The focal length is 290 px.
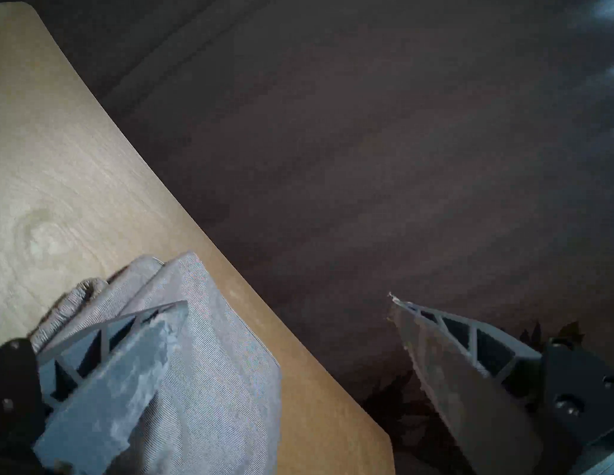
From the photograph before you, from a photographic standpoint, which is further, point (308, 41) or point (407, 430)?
point (407, 430)

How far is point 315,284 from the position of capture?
1.134 meters

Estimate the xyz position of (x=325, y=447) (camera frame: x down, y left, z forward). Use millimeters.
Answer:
(341, -31, 442)

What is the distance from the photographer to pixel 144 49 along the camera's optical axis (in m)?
0.702

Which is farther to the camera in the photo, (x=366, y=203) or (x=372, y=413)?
(x=372, y=413)

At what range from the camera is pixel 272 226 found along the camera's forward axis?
101.0 cm

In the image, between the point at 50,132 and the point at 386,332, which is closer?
the point at 50,132

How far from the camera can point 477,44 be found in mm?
690

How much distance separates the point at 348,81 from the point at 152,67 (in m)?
0.556

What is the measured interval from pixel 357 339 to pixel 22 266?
1263mm

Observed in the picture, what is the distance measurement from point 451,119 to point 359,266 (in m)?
0.575

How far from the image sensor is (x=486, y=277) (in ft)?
3.572

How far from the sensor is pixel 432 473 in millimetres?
1084

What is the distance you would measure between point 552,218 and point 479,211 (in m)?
0.309

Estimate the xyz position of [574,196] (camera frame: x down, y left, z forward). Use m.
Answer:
(-0.138, -0.957, 0.901)

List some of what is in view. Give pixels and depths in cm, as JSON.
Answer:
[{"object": "beige-grey cloth", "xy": [208, 406], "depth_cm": 24.9}]

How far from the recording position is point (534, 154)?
83.4cm

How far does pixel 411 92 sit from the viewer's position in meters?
0.767
